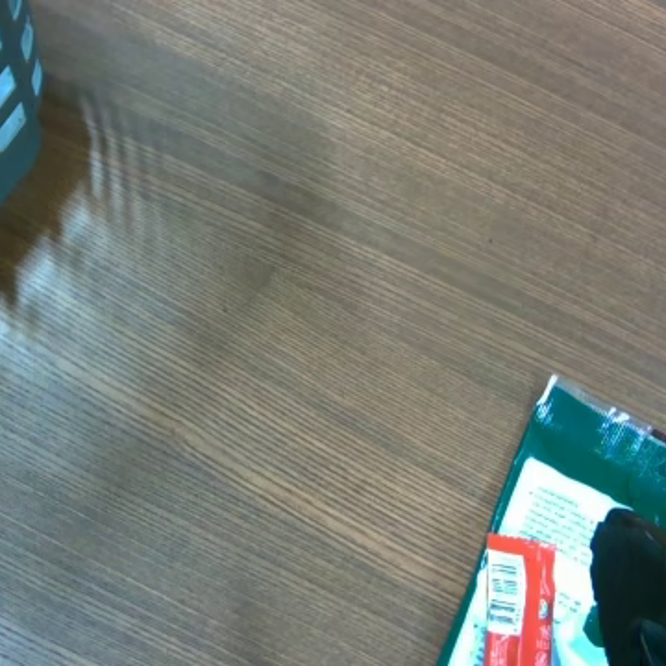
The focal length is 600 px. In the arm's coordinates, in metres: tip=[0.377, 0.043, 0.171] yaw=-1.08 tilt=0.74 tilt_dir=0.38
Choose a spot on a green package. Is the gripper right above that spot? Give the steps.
Green package: at (600, 463)
Spot straight below the gripper: (240, 520)
Error right in the image: about 0.175 m
Error up in the image: about 0.028 m
Image right, in the arm's axes = (cos(yaw), sin(yaw)) = (cos(-1.08), sin(-1.08)) = (0.471, -0.882)
Image up, in the arm's axes = (-sin(yaw), cos(yaw)) = (0.882, 0.471)
Move = error right * image right + error up * image up = 0.175 * (0.471, -0.882) + 0.028 * (0.882, 0.471) = (0.107, -0.141) m
Target = tip + move = (0.377, 0.043) + (0.107, -0.141) = (0.484, -0.098) m
Length of the move = sqrt(0.107^2 + (-0.141)^2) = 0.177 m
Lined up (within 0.02 m)? 0.177 >= 0.02, so no
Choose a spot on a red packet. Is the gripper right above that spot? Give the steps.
Red packet: at (520, 585)
Spot straight below the gripper: (240, 520)
Error right in the image: about 0.129 m
Error up in the image: about -0.027 m
Image right, in the arm's axes = (cos(yaw), sin(yaw)) = (cos(-1.08), sin(-1.08)) = (0.471, -0.882)
Image up, in the arm's axes = (-sin(yaw), cos(yaw)) = (0.882, 0.471)
Move = error right * image right + error up * image up = 0.129 * (0.471, -0.882) + (-0.027) * (0.882, 0.471) = (0.037, -0.126) m
Target = tip + move = (0.377, 0.043) + (0.037, -0.126) = (0.414, -0.083) m
Length of the move = sqrt(0.037^2 + (-0.126)^2) = 0.131 m
Lined up (within 0.02 m)? 0.131 >= 0.02, so no
